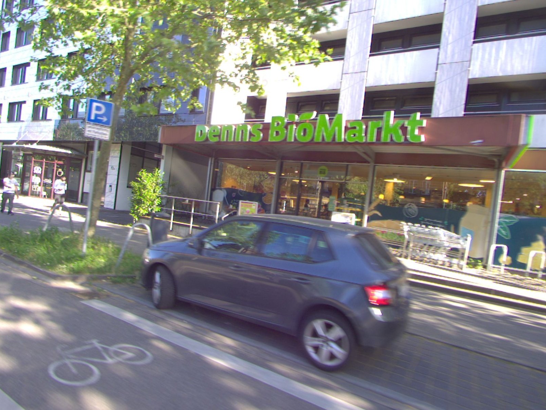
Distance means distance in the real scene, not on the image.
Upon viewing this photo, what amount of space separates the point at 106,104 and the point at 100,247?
2.88 meters

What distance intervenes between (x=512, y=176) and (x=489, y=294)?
223 inches

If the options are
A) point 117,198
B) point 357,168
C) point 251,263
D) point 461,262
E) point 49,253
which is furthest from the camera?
point 117,198

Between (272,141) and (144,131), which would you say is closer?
(272,141)

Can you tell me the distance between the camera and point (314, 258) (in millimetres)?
3701

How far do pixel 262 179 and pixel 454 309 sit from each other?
1509 centimetres

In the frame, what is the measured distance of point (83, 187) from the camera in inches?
936

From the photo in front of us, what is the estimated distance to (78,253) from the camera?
241 inches

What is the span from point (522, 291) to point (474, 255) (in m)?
3.14

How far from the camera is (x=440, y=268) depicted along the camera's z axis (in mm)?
10215

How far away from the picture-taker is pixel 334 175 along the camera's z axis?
14263 mm

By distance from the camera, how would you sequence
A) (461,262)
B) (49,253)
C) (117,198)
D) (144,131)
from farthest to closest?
1. (117,198)
2. (144,131)
3. (461,262)
4. (49,253)

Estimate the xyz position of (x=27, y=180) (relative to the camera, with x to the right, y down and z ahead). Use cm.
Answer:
(-1883, -184, 2496)

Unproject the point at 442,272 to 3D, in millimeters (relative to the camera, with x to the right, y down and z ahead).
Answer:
(4625, 1785, 9427)

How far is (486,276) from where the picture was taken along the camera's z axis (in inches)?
388

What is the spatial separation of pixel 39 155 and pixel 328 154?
20933 millimetres

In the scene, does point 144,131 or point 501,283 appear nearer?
point 501,283

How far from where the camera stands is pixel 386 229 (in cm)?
1261

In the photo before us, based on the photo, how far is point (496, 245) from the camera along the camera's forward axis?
11.1m

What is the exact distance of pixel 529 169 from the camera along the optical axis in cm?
1087

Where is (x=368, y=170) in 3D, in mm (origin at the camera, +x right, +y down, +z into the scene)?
(3967, -1383, 14334)

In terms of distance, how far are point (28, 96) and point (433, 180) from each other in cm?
2943
